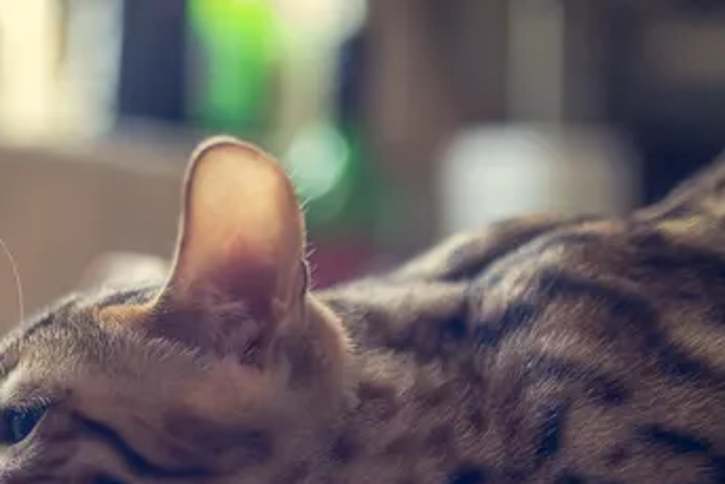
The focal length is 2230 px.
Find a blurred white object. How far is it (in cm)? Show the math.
Position in the image: (533, 174)
Edge pixels: (440, 180), (635, 165)
Size in the image = sqrt((635 - 440)**2 + (180 - 165)**2) = 196 px
Real size ~ 11.0 cm
Depth = focal length * real size / size in the image = 2230 * 11.0 / 196 = 125.2 cm
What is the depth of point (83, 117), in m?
1.147
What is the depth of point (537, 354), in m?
0.552
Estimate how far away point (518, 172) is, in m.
1.243
